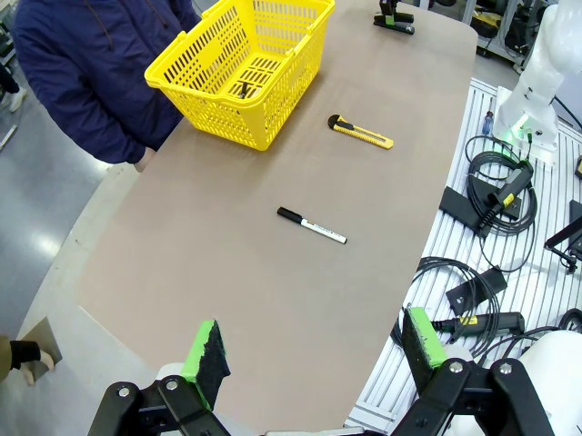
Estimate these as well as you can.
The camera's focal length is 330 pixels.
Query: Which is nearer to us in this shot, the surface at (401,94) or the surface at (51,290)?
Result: That would be the surface at (401,94).
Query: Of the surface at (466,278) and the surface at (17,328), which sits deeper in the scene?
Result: The surface at (17,328).
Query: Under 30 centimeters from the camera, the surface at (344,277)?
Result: No
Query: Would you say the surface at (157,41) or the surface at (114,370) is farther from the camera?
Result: The surface at (114,370) is the more distant one.
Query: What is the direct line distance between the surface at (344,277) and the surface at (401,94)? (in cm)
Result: Approximately 44.6 centimeters.
